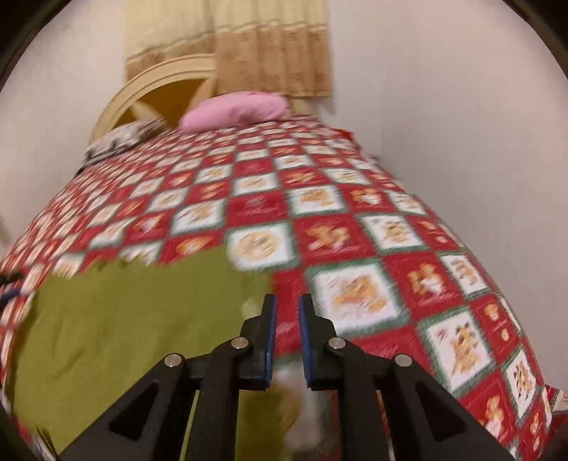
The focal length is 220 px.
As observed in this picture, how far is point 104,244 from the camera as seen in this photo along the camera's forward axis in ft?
0.930

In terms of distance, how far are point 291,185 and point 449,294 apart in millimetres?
304

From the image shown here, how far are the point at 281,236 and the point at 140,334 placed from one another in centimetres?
20.1

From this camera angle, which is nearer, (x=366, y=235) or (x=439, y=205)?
(x=366, y=235)

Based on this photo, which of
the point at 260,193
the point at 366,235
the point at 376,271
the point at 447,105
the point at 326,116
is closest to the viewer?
the point at 376,271

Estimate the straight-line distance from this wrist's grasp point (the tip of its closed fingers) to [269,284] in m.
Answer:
0.086

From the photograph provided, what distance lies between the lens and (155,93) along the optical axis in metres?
1.039

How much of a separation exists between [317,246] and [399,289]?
10.8cm

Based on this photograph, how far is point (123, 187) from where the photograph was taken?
0.476 metres

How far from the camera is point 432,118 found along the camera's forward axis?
0.947m

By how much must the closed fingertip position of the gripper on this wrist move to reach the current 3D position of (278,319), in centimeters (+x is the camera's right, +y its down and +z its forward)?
(-0.8, 3.1, 6.0)

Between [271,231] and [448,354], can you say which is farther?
[271,231]

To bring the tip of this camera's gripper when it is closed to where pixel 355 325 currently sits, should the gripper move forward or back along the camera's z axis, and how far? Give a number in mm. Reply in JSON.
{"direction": "forward", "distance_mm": 49}

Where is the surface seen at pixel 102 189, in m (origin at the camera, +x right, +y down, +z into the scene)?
(-0.605, -0.181, 0.513)

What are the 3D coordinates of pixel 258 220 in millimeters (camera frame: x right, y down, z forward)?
(-39, -35, 306)

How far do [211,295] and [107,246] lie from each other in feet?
0.807

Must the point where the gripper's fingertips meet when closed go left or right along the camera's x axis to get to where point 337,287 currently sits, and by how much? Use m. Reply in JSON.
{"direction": "right", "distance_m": 0.050}

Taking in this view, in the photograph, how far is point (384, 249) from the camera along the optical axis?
0.252 meters

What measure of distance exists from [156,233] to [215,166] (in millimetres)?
272

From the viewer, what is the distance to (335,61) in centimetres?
113.3

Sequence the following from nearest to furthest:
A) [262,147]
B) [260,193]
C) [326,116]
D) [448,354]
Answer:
1. [448,354]
2. [260,193]
3. [262,147]
4. [326,116]

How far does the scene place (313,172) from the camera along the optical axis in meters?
0.424

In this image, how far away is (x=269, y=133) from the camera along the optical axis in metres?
0.733

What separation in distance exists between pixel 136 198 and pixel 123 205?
0.036 m

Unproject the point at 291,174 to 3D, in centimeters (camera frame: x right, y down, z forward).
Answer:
(1.2, -14.1, 42.4)

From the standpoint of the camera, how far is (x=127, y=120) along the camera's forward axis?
1099 millimetres

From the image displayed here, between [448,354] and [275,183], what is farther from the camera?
[275,183]
